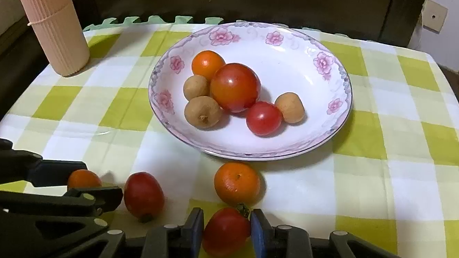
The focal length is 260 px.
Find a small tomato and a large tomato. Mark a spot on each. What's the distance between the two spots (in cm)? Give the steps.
Small tomato: pixel (263, 118), depth: about 20.1 cm
Large tomato: pixel (235, 87), depth: about 20.2 cm
Gap in the image plane: about 3.4 cm
Depth gap = 20.2 - 20.1 = 0.1 cm
Total distance = sqrt(gap in the image plane^2 + depth gap^2) = sqrt(3.4^2 + 0.1^2) = 3.4 cm
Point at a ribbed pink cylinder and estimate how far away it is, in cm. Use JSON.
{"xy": [49, 9], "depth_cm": 20.0}
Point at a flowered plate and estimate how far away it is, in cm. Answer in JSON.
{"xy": [319, 136], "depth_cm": 18.5}
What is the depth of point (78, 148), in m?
0.223
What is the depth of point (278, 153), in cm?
17.8
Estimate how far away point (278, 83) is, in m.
0.250
